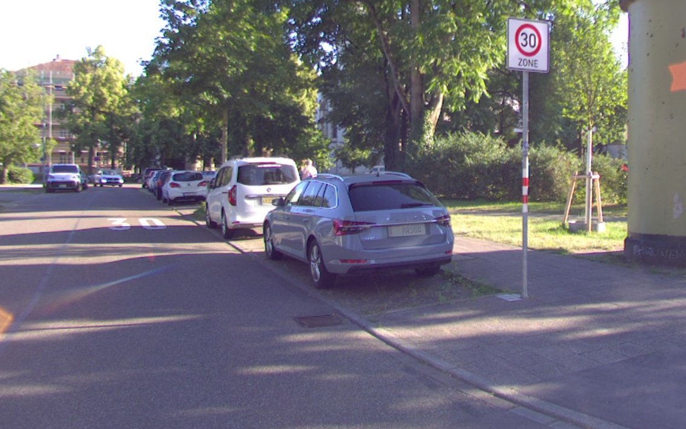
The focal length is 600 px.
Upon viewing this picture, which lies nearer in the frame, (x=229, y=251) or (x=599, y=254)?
(x=599, y=254)

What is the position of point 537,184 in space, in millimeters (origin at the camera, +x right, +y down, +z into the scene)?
(6936, -997, 20881)

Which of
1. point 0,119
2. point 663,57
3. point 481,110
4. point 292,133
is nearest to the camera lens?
point 663,57

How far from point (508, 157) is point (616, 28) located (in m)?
9.98

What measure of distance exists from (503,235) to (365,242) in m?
5.80

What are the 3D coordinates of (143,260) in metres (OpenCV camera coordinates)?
(-3.27, 0.73, 10.54)

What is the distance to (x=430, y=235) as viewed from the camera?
295 inches

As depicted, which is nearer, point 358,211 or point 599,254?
point 358,211

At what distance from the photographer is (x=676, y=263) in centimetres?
819

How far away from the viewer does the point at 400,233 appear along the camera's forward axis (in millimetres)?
7368

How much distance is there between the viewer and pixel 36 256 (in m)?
11.3

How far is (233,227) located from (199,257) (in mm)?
2608

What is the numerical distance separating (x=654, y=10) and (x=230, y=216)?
9.28 meters

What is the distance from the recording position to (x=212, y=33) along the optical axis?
724 inches

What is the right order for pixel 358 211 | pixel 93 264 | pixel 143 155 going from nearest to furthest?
pixel 358 211
pixel 93 264
pixel 143 155

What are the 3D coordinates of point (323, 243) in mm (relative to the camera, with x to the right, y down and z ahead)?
(-236, 356, 7906)

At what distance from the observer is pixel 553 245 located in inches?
415

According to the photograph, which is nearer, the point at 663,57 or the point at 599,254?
the point at 663,57

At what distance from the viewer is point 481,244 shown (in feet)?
35.5

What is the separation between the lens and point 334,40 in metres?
35.3

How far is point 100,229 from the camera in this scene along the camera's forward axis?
16.4 m

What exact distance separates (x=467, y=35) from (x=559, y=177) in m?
5.80

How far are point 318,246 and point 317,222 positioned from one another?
0.35 m
